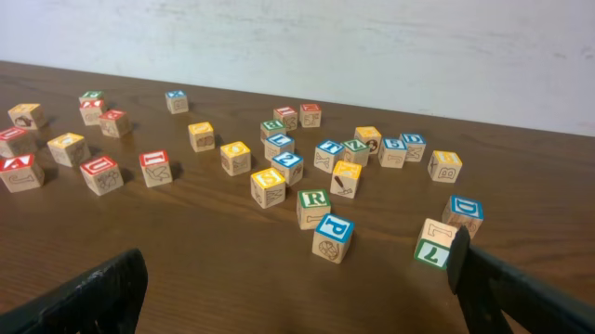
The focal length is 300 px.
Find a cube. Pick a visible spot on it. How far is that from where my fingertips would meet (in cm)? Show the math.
Where the fingertips would meet: at (293, 276), depth ~ 9.5 cm
Cube: at (333, 232), depth ~ 27.7 cm
Forward = object depth - fingertip depth = 27.7 - 9.5 = 18.2 cm
Right of the fingertips ~ 3.6 cm
Down from the fingertips ~ 2.7 cm
Total distance = sqrt(forward**2 + right**2 + down**2) = sqrt(18.2**2 + 3.6**2 + 2.7**2) = 18.7 cm
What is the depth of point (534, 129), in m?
0.556
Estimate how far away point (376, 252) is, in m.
0.299
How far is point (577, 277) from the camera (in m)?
0.287
